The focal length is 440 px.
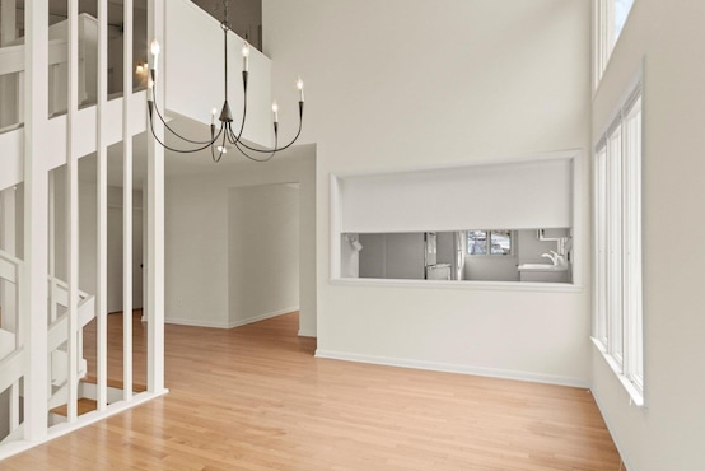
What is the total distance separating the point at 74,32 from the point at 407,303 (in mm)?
3636

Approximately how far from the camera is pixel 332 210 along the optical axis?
5.04 metres

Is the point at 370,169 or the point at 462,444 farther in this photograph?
the point at 370,169

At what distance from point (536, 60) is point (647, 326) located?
9.80 ft

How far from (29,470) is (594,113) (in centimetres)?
470

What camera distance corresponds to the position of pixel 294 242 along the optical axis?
876 centimetres

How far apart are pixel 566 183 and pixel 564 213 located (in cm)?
27

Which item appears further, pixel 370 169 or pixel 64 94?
pixel 370 169

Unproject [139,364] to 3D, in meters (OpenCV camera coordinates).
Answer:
(-2.31, 1.40, 4.80)

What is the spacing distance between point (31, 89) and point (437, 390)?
374 centimetres

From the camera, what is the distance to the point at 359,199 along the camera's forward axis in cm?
508

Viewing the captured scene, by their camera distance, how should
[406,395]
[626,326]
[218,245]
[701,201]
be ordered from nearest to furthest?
[701,201] → [626,326] → [406,395] → [218,245]

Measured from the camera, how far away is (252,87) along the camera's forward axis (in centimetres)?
494

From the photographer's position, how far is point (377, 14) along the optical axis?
15.8ft

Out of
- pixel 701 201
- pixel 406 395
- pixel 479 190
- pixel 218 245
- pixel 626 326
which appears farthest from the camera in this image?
pixel 218 245

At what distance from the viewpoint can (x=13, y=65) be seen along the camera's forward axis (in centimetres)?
307

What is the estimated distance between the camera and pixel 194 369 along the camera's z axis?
4554mm

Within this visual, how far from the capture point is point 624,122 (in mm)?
2581

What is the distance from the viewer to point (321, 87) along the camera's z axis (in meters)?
5.06

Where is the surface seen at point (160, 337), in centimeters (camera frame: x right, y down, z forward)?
(-161, 87, 374)

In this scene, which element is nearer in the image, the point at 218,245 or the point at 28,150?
the point at 28,150

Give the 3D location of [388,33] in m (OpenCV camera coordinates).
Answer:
(0.39, -2.15, 4.77)

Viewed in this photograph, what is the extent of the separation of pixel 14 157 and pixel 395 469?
2.99 meters
